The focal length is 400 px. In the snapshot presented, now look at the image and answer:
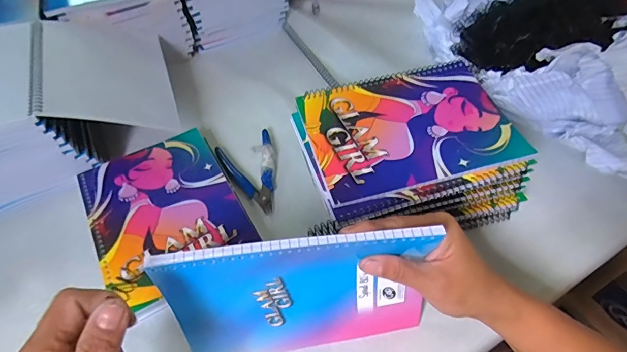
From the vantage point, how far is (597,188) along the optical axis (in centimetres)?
46.6

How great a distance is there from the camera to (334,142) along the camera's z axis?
1.300 ft

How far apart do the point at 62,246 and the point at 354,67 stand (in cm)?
44.3

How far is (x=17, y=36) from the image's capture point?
0.485 meters

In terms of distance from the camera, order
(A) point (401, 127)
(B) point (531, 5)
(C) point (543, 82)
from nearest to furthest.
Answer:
(A) point (401, 127) < (C) point (543, 82) < (B) point (531, 5)

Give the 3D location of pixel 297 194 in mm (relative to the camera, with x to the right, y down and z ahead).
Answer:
(-18, 21, 459)

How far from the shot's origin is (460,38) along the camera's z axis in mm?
567

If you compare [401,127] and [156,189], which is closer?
[401,127]

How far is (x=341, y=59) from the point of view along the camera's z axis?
0.620m

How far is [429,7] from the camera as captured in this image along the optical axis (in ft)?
2.143

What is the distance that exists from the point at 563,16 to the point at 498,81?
0.103m

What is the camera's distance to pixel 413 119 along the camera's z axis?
1.342 ft

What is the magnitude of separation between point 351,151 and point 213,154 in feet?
0.619

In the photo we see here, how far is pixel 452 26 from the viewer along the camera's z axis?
0.587 m

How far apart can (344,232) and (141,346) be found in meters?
0.231

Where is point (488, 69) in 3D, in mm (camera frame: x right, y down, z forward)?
(217, -132, 500)

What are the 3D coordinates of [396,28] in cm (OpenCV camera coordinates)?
(13.6, -24.3, 66.4)

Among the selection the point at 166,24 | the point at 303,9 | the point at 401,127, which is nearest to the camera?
the point at 401,127

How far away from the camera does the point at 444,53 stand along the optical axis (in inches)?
21.58

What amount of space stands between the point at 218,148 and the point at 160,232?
0.135 meters

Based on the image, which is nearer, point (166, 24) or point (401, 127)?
point (401, 127)

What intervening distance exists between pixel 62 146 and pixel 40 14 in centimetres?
21.3

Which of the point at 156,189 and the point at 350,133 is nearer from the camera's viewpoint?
the point at 350,133
